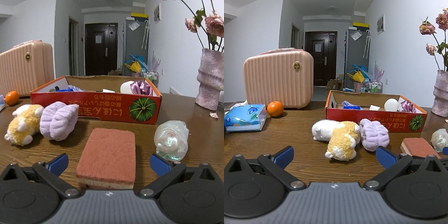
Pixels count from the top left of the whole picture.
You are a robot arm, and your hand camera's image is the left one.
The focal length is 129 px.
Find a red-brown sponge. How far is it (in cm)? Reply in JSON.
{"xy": [108, 153], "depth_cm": 16.9}
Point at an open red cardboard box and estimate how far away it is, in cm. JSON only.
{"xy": [109, 110], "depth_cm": 29.1}
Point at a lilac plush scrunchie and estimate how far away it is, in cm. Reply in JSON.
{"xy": [58, 120], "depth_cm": 21.1}
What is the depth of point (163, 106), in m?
0.401
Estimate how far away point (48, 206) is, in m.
0.042
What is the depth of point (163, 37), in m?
1.422
